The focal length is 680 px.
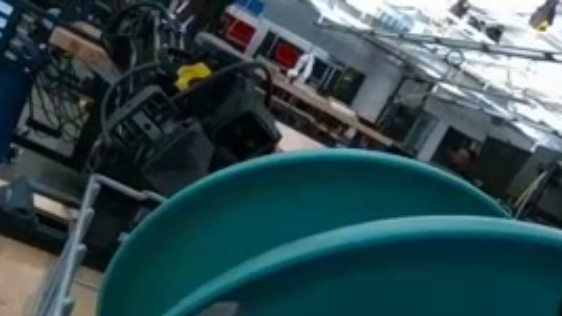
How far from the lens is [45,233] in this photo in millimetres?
722

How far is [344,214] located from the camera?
0.177m

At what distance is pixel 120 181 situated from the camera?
750mm

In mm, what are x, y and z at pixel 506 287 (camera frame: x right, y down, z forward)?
(42, 24, 123)

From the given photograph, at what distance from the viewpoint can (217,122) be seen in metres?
0.617

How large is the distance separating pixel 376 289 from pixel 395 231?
1.2 centimetres

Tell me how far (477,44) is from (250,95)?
5.109 metres

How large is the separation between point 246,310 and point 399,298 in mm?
28

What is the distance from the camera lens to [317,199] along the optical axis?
0.586 feet

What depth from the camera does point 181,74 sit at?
2.109ft

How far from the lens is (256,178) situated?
180mm

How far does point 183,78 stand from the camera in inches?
25.16

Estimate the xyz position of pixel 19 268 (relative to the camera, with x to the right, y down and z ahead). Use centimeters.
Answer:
(-23.9, 10.3, 63.9)

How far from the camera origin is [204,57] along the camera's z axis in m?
0.649

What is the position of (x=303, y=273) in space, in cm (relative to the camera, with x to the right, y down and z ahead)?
(0.4, 2.1, 12.3)
